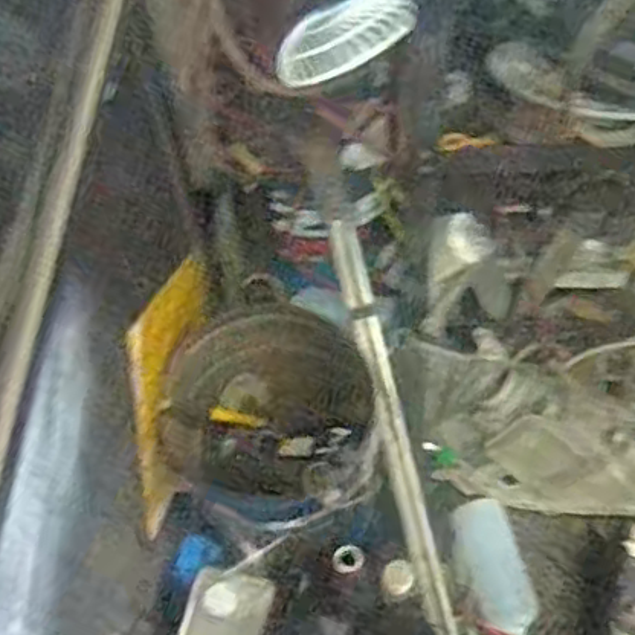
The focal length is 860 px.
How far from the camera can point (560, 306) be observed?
1.477 meters

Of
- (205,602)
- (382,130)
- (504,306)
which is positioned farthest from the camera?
(504,306)

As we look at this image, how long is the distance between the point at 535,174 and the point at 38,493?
0.911m

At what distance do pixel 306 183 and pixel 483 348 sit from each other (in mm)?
421

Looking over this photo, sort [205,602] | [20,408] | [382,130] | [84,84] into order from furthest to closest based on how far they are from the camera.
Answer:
[382,130] > [205,602] > [84,84] > [20,408]

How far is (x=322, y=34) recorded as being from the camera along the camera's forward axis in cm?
108.5

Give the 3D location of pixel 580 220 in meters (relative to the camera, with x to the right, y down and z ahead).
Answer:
(0.434, -0.160, 1.400)

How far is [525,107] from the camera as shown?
3.778 feet

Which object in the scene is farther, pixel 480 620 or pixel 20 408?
pixel 480 620

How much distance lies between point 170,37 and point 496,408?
2.409ft

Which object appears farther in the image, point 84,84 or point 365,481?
point 365,481

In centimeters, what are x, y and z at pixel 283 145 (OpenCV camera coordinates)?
(-5.3, -26.6, 132.7)

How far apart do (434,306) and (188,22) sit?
0.580 m

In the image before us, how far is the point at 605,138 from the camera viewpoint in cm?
105.5

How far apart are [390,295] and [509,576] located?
0.497 m

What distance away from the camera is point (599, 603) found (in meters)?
1.299

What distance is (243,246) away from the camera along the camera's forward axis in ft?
4.697

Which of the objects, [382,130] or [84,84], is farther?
[382,130]

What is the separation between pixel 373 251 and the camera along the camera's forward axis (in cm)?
149.6

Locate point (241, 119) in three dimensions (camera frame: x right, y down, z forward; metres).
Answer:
(-0.113, -0.297, 1.293)

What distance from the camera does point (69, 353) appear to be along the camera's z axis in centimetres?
84.0

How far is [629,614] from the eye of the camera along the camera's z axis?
3.832 ft

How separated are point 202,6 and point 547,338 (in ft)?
2.602
